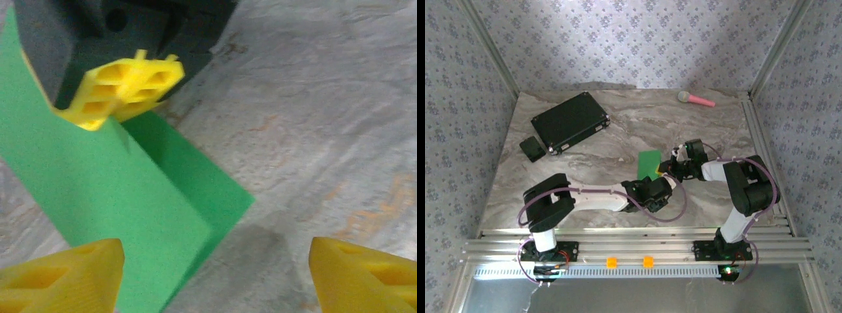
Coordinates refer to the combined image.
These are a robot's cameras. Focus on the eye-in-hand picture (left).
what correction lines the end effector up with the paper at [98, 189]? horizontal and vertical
Go 59 mm to the left and 1 mm up.

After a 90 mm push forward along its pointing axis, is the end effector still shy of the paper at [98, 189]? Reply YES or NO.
NO.

